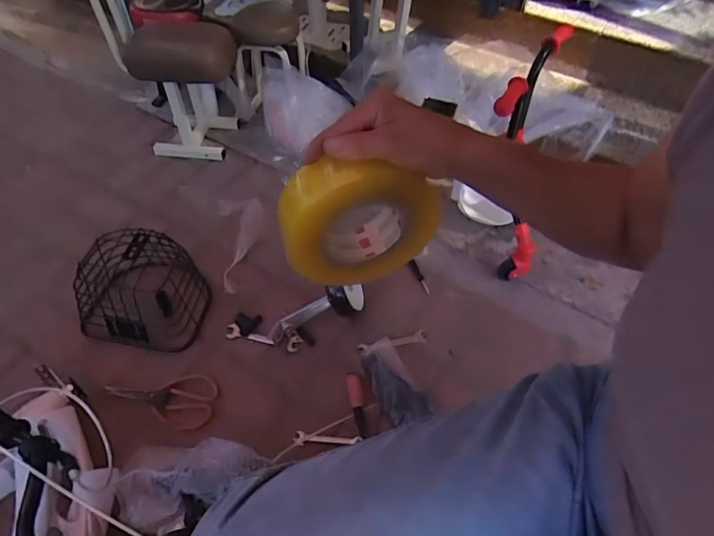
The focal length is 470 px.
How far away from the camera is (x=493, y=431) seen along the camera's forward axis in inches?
15.87

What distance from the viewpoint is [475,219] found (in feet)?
3.71

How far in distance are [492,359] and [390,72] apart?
32.17 inches

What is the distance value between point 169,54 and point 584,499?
1116 mm

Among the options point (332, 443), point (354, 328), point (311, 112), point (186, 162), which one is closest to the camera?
point (332, 443)

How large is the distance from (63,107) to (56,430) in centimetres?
102.6

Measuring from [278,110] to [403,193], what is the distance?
2.792 feet

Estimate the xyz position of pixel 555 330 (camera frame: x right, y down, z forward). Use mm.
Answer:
(400, 125, 956)

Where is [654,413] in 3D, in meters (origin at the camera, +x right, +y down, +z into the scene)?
(0.166, 0.081, 0.265)

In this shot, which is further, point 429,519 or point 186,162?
point 186,162

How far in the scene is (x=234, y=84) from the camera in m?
1.33

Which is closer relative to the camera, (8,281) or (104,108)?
(8,281)

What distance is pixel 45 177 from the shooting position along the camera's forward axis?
4.012 feet

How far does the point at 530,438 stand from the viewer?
15.52 inches

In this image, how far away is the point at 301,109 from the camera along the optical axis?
3.584ft

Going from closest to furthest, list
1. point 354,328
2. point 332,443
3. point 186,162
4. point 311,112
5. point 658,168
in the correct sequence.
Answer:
point 658,168, point 332,443, point 354,328, point 311,112, point 186,162

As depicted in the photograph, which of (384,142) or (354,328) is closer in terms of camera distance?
(384,142)

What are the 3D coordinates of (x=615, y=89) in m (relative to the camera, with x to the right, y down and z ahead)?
(0.693, -0.480, 1.280)

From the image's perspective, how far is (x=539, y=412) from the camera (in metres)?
0.41

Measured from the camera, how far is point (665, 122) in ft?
3.96

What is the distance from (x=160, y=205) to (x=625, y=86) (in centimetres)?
124.1

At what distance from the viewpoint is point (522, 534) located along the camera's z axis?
0.37 m

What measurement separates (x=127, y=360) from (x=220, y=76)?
717 millimetres
